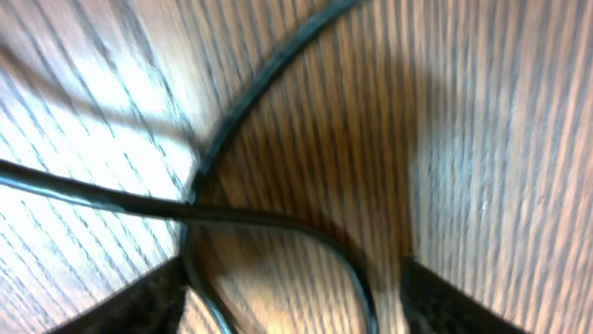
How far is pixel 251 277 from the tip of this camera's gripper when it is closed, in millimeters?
14

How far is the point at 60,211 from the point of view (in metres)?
0.088

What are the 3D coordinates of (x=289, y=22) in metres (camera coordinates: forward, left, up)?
(0.067, 0.002, 0.032)

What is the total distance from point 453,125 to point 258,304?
0.083 metres

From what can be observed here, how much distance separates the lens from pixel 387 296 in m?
0.101

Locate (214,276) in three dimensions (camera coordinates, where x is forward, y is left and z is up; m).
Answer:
(0.097, 0.027, -0.035)

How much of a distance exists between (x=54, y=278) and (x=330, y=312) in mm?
93

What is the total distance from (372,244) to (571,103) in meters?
0.062

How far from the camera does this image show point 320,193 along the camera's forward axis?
8.4cm

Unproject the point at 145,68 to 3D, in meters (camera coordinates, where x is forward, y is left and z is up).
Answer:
(0.071, 0.036, 0.023)

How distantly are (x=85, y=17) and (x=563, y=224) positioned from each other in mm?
138

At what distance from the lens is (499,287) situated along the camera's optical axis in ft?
0.324

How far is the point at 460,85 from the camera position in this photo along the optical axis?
0.236 feet

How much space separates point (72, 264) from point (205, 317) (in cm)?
4.6

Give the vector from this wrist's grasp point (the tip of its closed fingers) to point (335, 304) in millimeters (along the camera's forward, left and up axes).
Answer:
(8, -14, -13)

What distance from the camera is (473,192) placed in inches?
3.31

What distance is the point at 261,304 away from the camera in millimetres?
103

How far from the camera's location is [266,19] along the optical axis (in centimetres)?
6.7

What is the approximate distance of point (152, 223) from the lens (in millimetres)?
89

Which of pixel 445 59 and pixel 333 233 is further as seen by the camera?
pixel 333 233

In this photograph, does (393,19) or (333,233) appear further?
(333,233)

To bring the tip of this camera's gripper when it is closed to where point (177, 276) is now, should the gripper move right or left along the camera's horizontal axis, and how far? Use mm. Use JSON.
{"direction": "left", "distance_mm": 34}

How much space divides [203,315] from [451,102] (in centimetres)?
10.3
